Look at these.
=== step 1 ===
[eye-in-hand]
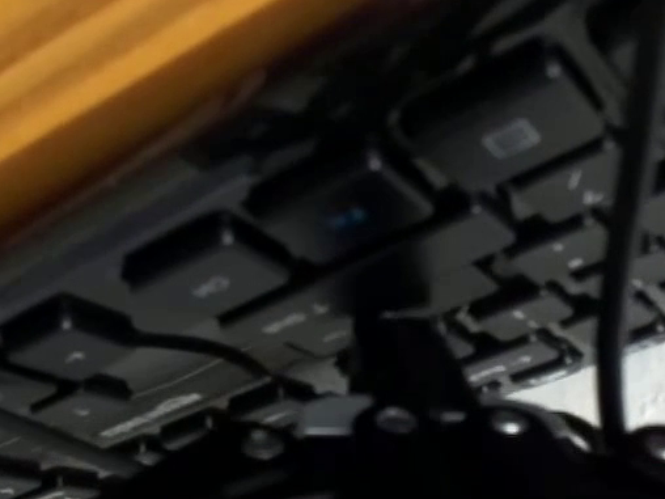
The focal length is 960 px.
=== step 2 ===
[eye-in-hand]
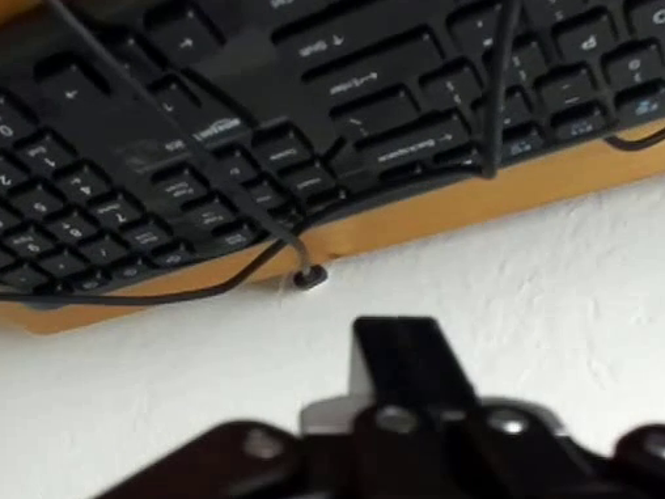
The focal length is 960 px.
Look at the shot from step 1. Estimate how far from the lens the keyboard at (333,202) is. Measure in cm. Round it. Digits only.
13
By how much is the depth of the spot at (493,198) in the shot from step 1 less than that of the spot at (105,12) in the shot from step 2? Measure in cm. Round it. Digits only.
11
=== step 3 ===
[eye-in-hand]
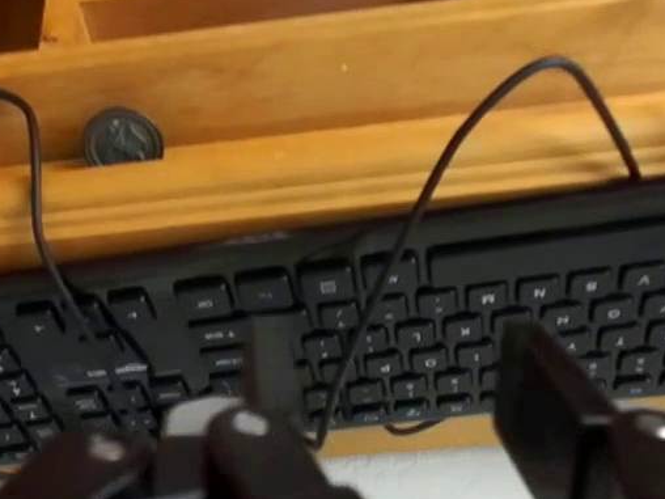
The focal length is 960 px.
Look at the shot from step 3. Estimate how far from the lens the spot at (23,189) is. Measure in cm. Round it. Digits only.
35
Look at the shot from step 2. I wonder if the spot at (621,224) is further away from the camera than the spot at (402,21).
yep
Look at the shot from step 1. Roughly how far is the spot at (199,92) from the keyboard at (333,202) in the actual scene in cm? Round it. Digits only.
2
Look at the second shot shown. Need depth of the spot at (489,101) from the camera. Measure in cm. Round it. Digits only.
29
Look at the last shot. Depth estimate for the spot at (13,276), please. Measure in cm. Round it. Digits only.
36
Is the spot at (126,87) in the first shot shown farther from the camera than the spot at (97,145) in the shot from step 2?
nope
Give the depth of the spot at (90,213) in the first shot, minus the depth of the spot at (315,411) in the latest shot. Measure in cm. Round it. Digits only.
-31
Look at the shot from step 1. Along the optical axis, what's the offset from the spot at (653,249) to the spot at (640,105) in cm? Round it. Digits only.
-4
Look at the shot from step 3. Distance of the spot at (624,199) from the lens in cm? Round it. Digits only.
35
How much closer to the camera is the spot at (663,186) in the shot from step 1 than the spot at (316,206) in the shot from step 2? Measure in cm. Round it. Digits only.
19
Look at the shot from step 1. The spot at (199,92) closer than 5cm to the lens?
nope
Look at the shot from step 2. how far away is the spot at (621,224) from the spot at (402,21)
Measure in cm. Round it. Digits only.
21
